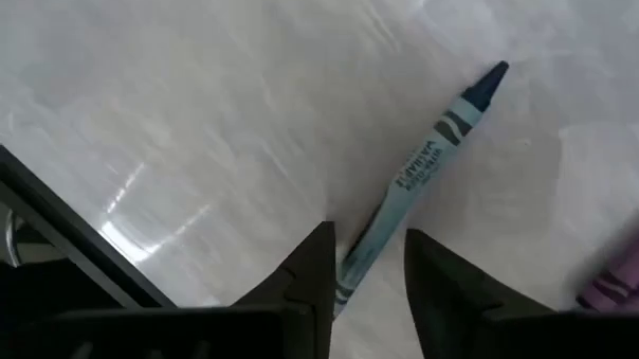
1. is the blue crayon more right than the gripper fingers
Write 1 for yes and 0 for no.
1
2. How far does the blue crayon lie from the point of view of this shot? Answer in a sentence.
The depth is 0.093 meters.
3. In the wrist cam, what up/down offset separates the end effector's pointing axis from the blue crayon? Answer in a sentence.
Offset is 0.026 meters up.
